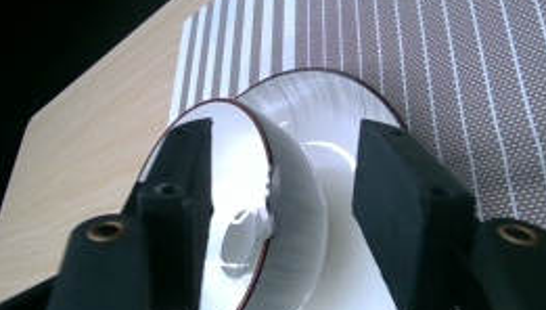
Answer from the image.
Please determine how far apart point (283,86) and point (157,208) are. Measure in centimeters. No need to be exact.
approx. 19 centimeters

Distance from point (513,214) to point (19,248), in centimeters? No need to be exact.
approx. 60 centimeters

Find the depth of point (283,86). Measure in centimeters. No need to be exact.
approx. 26 centimeters

